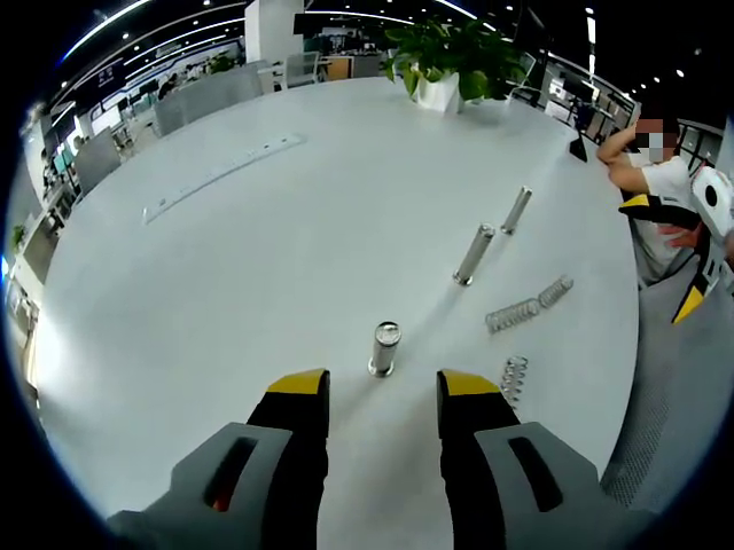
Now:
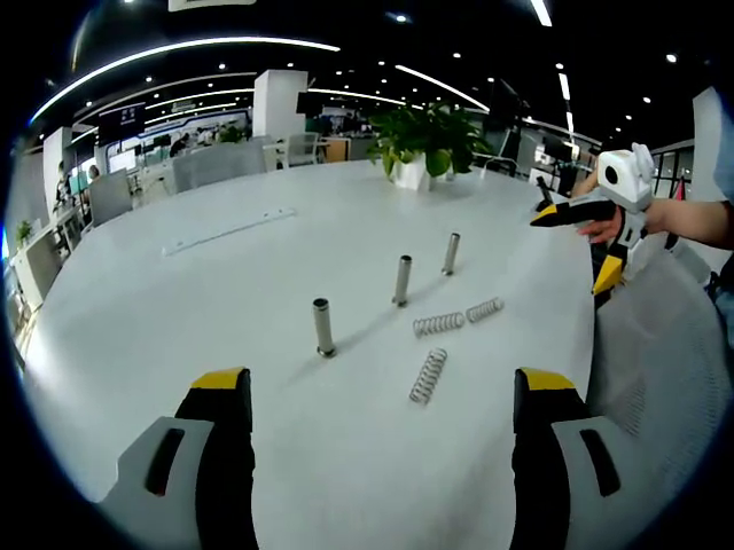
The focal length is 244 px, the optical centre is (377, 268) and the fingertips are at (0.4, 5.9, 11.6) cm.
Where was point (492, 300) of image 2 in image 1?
[561, 278]
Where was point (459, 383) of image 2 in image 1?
[537, 399]
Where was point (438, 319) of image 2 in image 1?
[512, 308]
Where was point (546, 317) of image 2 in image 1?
[609, 302]
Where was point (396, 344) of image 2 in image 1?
[467, 344]
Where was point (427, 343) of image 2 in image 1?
[501, 341]
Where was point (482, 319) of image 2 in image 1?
[553, 303]
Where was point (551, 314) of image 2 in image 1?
[613, 298]
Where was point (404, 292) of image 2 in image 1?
[472, 270]
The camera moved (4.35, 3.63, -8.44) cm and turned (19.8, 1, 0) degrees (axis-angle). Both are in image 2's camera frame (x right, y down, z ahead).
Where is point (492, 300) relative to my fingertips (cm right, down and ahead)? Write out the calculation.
Match in image 1: (561, 278)
Lens distortion: too large to triangulate
Depth ≈ 26.1 cm
Right of the camera ≈ 13.5 cm
Down from the camera ≈ 3.8 cm
From the fingertips = (right, down, depth) - fingertips = (13.5, 3.8, 26.1) - (0.4, 5.9, 11.6) = (13.1, -2.1, 14.5) cm
Between the fingers? no
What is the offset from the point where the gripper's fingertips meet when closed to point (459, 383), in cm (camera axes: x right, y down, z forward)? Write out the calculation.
Match in image 1: (537, 399)
Lens distortion: too large to triangulate
Depth ≈ 18.1 cm
Right of the camera ≈ 6.9 cm
Down from the camera ≈ 9.7 cm
From the fingertips = (right, down, depth) - fingertips = (6.9, 9.7, 18.1) - (0.4, 5.9, 11.6) = (6.5, 3.8, 6.5) cm
Between the fingers? no
